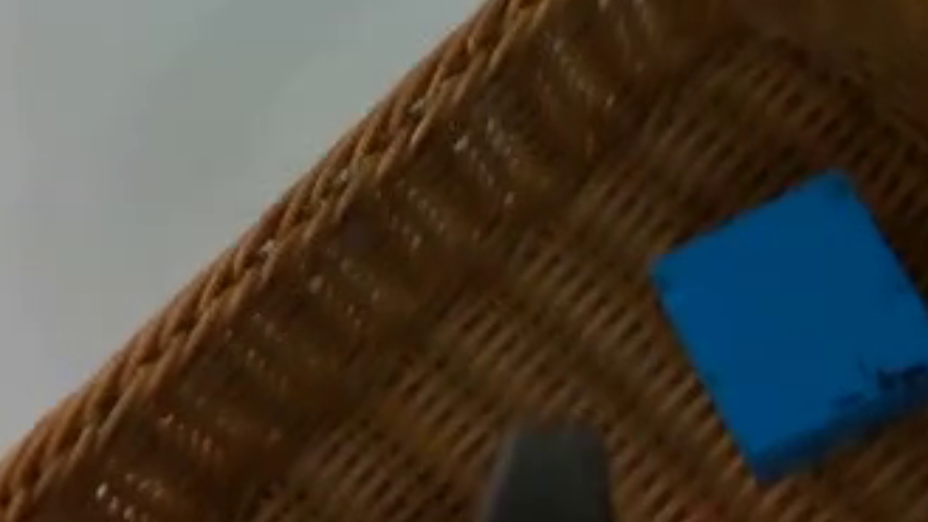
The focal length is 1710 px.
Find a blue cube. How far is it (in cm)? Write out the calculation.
Position in the image: (810, 340)
Edges: (703, 377), (902, 271)
Apparent size = sqrt((902 - 703)^2 + (377 - 271)^2) = 225 px
Actual size ≈ 4.9 cm
Depth = focal length * actual size / apparent size = 1710 * 4.9 / 225 = 37.2 cm
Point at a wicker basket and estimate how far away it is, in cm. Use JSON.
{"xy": [768, 9], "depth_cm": 44.5}
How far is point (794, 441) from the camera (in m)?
0.37
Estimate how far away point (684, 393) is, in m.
0.42
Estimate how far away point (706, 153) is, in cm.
44.0
